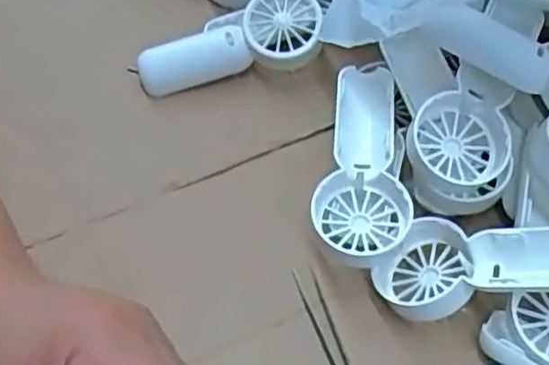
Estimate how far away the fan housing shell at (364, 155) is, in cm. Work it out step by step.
Endpoints: (355, 66), (355, 268)
Physical size ≈ 10.5 cm
Size in pixels = 268 - 66 = 202 px
Focal length ≈ 680 px
Depth = focal length · physical size / size in pixels = 680 · 10.5 / 202 = 35.3 cm
